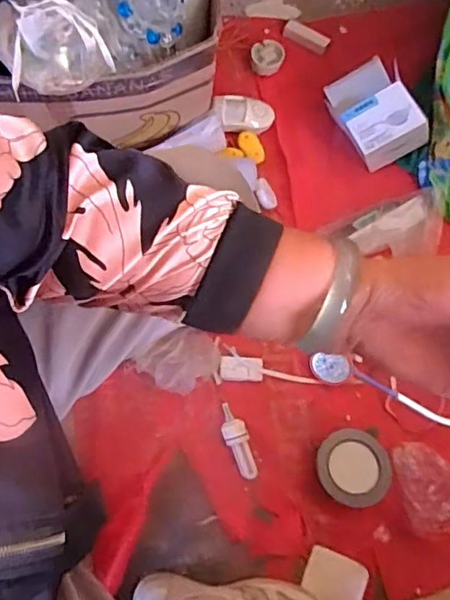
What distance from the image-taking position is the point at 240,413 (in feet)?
2.817

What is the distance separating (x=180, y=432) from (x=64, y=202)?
0.582 metres

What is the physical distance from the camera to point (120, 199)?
1.070 ft

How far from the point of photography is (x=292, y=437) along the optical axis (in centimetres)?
86.3

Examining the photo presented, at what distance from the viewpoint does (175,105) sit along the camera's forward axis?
787 mm

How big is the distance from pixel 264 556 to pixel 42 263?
637mm

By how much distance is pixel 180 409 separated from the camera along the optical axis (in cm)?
85.1

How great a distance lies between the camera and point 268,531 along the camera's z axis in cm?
82.6

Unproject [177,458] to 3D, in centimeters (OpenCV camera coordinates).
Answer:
(-7.9, 22.3, 83.1)

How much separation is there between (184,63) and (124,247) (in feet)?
1.516

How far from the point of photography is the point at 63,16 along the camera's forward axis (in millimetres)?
581

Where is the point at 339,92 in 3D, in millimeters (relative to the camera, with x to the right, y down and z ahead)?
(175, -342, 934)

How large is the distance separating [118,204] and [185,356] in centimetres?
50.3

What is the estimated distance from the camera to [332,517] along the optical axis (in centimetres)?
83.6

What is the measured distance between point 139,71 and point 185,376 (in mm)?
416

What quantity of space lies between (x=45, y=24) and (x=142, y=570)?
0.715 meters

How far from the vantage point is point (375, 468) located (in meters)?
0.815

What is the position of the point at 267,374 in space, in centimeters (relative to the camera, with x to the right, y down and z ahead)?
(5.1, 10.4, 87.2)
